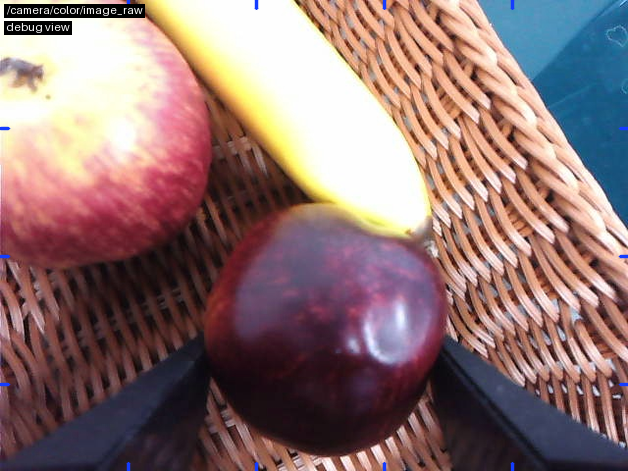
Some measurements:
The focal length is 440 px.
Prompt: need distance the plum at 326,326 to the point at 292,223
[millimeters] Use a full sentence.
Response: The distance from the plum at 326,326 to the point at 292,223 is 29 millimeters.

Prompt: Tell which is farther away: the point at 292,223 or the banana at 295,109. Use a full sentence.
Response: Given the point at 292,223 and the banana at 295,109, the farther one from the lens is the banana at 295,109.

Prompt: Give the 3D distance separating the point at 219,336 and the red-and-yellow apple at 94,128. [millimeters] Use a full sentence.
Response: Between the point at 219,336 and the red-and-yellow apple at 94,128, the distance is 53 millimeters.

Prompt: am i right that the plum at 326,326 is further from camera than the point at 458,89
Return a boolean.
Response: false

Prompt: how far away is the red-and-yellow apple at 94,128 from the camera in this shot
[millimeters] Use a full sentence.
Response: From the viewpoint of this photo, the red-and-yellow apple at 94,128 is 97 millimeters away.

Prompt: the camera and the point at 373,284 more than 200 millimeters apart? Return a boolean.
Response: false

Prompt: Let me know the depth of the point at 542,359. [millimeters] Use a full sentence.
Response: The distance between the lens and the point at 542,359 is 136 millimeters.

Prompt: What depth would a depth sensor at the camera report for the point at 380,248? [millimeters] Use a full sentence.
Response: Looking through the camera, the point at 380,248 is about 100 millimeters away.

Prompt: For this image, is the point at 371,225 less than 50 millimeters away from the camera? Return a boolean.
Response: false

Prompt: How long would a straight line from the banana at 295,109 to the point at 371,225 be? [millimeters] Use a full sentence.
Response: The actual distance between the banana at 295,109 and the point at 371,225 is close to 44 millimeters.

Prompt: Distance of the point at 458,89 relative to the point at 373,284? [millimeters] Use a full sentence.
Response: The distance separating the point at 373,284 and the point at 458,89 is roughly 75 millimeters.

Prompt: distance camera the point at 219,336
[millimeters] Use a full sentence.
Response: The range from the camera to the point at 219,336 is 97 millimeters.

